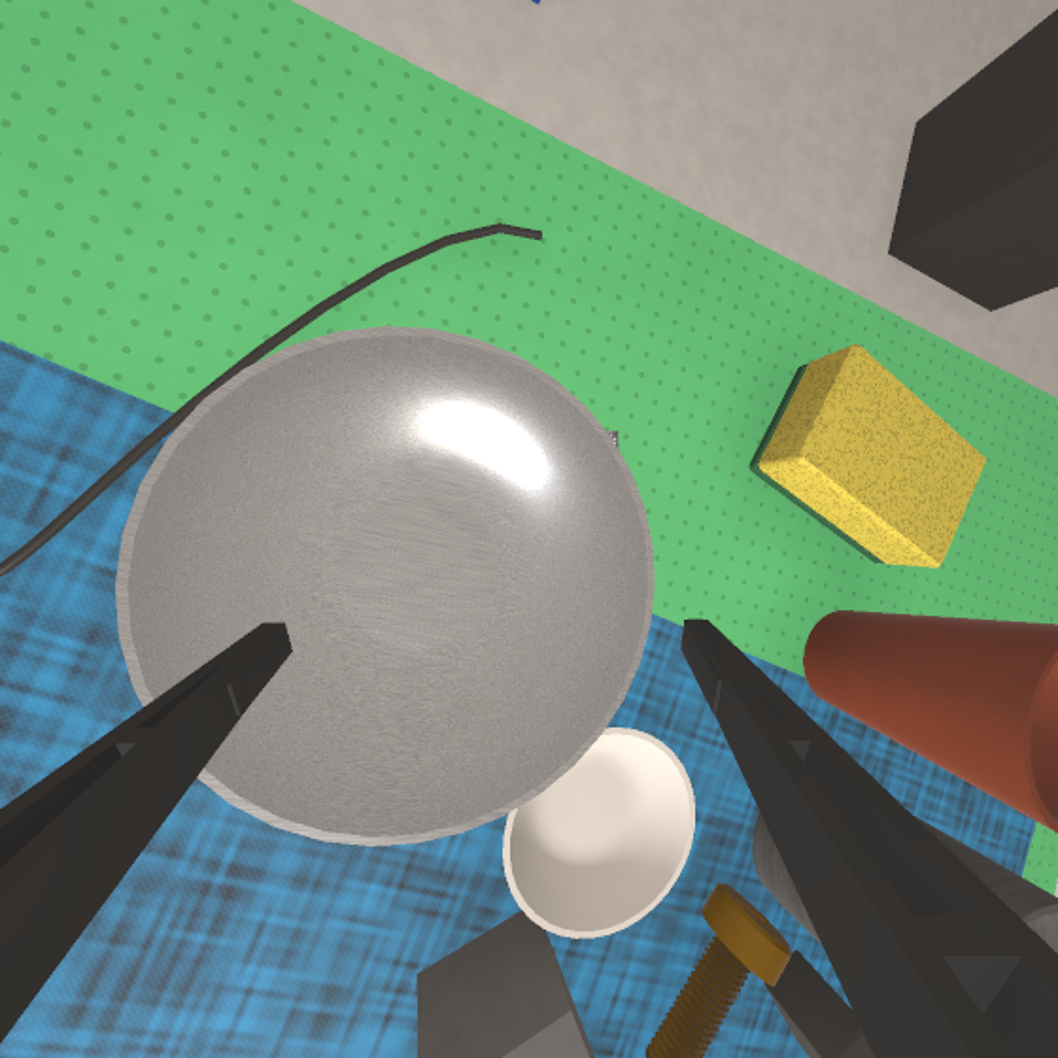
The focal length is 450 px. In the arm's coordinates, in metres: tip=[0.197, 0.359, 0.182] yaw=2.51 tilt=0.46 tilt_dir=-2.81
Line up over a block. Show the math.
Block: at (817, 1013)
Going straight down, the gripper lands at: (443, 575)
Offset right in the picture ≈ 0.182 m
Offset up in the picture ≈ -0.229 m
Picture right, in the arm's axes = (cos(yaw), sin(yaw)) = (cos(2.51), sin(2.51)) = (-0.807, 0.590)
Picture up, in the arm's axes = (-sin(yaw), cos(yaw)) = (-0.590, -0.807)
Move = offset right × picture right + offset up × picture up = 0.182 × (-0.807, 0.590) + (-0.229) × (-0.590, -0.807) = (-0.012, 0.292) m
Target = tip + move = (0.197, 0.359) + (-0.012, 0.292) = (0.185, 0.651) m
Distance to move = √((-0.012)² + 0.292²) = 0.292 m
Lined up before moving (within 0.02 m)? 0.292 ≥ 0.02, so no
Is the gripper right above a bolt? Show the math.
Bolt: at (720, 973)
Going straight down, the gripper lands at: (443, 575)
Offset right in the picture ≈ 0.126 m
Offset up in the picture ≈ -0.195 m
Picture right, in the arm's axes = (cos(yaw), sin(yaw)) = (cos(2.51), sin(2.51)) = (-0.807, 0.590)
Picture up, in the arm's axes = (-sin(yaw), cos(yaw)) = (-0.590, -0.807)
Move = offset right × picture right + offset up × picture up = 0.126 × (-0.807, 0.590) + (-0.195) × (-0.590, -0.807) = (0.013, 0.232) m
Target = tip + move = (0.197, 0.359) + (0.013, 0.232) = (0.210, 0.591) m
Distance to move = √(0.013² + 0.232²) = 0.232 m
Lined up (within 0.02 m)? 0.232 ≥ 0.02, so no
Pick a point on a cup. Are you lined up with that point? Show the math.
Cup: at (951, 696)
Going straight down, the gripper lands at: (443, 575)
Offset right in the picture ≈ 0.194 m
Offset up in the picture ≈ -0.049 m
Picture right, in the arm's axes = (cos(yaw), sin(yaw)) = (cos(2.51), sin(2.51)) = (-0.807, 0.590)
Picture up, in the arm's axes = (-sin(yaw), cos(yaw)) = (-0.590, -0.807)
Move = offset right × picture right + offset up × picture up = 0.194 × (-0.807, 0.590) + (-0.049) × (-0.590, -0.807) = (-0.128, 0.154) m
Target = tip + move = (0.197, 0.359) + (-0.128, 0.154) = (0.069, 0.513) m
Distance to move = √((-0.128)² + 0.154²) = 0.200 m
Lined up (within 0.02 m)? 0.200 ≥ 0.02, so no
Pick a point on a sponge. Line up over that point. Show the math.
Sponge: at (870, 460)
Going straight down, the gripper lands at: (443, 575)
Offset right in the picture ≈ 0.211 m
Offset up in the picture ≈ 0.052 m
Picture right, in the arm's axes = (cos(yaw), sin(yaw)) = (cos(2.51), sin(2.51)) = (-0.807, 0.590)
Picture up, in the arm's axes = (-sin(yaw), cos(yaw)) = (-0.590, -0.807)
Move = offset right × picture right + offset up × picture up = 0.211 × (-0.807, 0.590) + 0.052 × (-0.590, -0.807) = (-0.201, 0.083) m
Target = tip + move = (0.197, 0.359) + (-0.201, 0.083) = (-0.004, 0.442) m
Distance to move = √((-0.201)² + 0.083²) = 0.217 m
Lined up before moving (within 0.02 m)? 0.217 ≥ 0.02, so no
